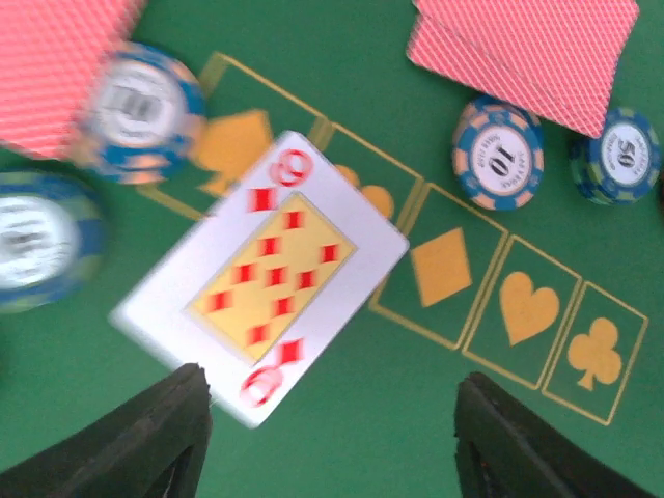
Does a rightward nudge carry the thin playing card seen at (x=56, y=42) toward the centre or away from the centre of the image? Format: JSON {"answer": "toward the centre"}
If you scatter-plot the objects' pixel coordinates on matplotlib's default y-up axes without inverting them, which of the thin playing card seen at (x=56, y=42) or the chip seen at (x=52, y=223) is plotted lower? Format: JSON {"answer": "the thin playing card"}
